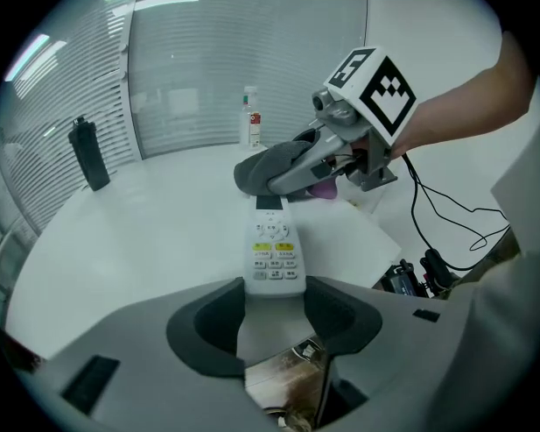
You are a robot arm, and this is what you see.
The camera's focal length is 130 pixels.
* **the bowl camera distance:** not in this picture
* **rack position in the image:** not in this picture
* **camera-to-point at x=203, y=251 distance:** 13 cm
